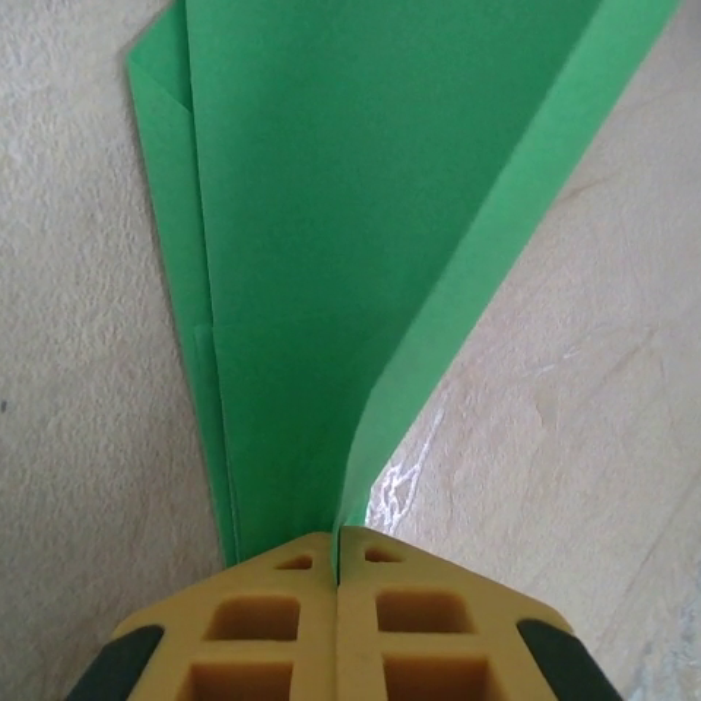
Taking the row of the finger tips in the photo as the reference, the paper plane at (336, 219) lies above it.
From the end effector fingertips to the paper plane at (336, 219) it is 55 millimeters.
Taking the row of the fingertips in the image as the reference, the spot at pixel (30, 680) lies below it.
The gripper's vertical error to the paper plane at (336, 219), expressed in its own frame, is 50 millimeters up.
